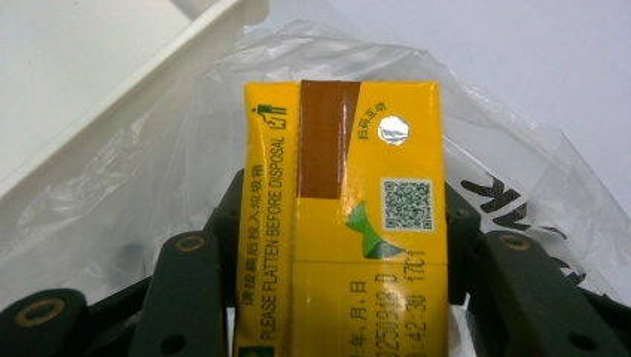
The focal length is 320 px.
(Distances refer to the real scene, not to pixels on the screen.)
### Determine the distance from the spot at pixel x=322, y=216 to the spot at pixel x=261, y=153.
2.0 cm

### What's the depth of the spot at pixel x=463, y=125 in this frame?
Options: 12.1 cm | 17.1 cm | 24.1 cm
17.1 cm

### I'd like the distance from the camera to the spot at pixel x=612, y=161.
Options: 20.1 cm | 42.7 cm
20.1 cm

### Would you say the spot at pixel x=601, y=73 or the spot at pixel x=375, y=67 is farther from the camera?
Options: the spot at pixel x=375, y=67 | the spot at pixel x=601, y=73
the spot at pixel x=601, y=73

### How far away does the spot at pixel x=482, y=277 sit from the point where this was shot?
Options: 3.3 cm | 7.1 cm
7.1 cm

